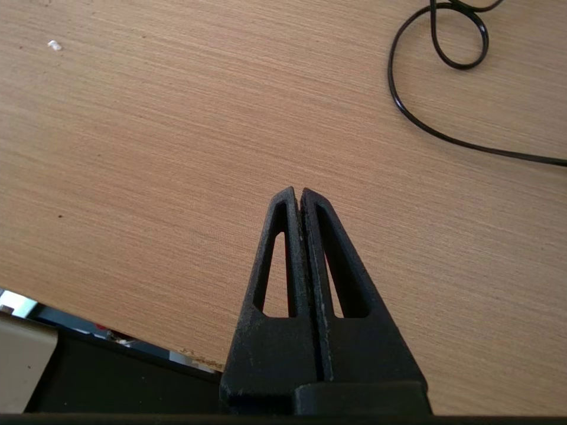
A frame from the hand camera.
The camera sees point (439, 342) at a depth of 9.5in.
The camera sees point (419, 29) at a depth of 12.5in.
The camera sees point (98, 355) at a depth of 9.2in.
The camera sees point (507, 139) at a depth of 11.4in.
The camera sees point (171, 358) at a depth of 9.3in.
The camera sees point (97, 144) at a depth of 10.7in.
